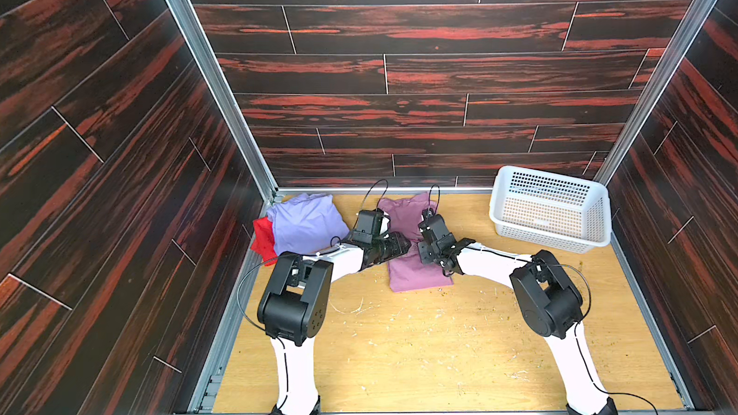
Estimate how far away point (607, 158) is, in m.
1.142
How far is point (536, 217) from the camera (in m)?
1.141
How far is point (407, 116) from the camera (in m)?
1.012
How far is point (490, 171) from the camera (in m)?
1.153
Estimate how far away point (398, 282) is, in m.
0.957
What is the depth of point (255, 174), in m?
1.158
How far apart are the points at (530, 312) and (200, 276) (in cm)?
80.9
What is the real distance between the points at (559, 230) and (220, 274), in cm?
104.2
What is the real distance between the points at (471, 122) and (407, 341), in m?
0.659
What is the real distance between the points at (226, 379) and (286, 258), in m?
0.492
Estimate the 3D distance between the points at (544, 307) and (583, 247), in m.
0.512
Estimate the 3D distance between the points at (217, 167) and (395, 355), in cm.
70.9
